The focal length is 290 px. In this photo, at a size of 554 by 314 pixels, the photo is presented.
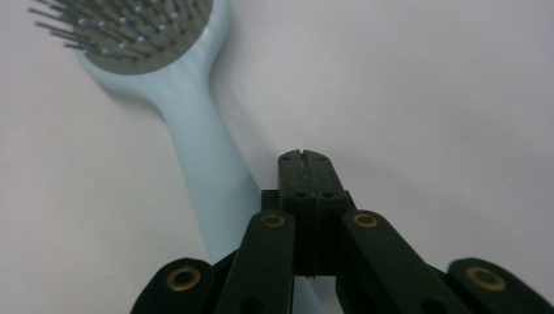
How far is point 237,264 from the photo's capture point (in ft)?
0.181

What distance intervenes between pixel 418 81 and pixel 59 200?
164 millimetres

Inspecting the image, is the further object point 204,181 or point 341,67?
point 341,67

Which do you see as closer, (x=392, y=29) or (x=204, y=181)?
(x=204, y=181)

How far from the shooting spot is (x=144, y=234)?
116 millimetres

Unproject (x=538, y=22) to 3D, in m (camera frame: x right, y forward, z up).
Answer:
(0.118, 0.127, 0.060)

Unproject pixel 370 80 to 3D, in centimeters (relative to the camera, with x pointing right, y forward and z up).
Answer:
(4.2, 12.5, 3.4)

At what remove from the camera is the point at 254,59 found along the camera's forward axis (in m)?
0.129

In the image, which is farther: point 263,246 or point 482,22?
point 482,22

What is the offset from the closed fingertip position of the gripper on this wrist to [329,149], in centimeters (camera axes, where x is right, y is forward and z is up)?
(1.4, 0.8, 0.9)

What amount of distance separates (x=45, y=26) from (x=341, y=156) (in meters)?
0.152

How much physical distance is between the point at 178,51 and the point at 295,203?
0.084m

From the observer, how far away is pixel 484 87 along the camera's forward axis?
0.123 metres

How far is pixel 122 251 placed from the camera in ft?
0.379

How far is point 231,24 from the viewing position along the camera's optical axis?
13.3 centimetres

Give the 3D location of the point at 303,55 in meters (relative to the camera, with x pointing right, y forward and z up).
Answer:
(0.012, 0.129, 0.046)

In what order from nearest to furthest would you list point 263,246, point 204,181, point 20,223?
1. point 263,246
2. point 204,181
3. point 20,223

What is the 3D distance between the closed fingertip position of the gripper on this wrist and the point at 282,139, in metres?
0.018

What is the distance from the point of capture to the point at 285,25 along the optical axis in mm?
132

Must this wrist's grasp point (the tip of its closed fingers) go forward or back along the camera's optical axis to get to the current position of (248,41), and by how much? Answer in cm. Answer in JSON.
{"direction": "forward", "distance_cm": 1.9}

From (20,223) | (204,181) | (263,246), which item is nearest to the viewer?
(263,246)

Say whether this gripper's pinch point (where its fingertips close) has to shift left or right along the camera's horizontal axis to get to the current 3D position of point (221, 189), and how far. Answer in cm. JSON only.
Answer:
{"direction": "left", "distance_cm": 2.7}

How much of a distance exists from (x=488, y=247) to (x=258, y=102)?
0.110m

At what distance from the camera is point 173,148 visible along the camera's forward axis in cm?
12.3

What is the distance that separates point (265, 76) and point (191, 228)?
0.072m

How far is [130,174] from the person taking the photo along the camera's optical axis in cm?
12.1

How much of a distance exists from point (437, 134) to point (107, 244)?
145mm
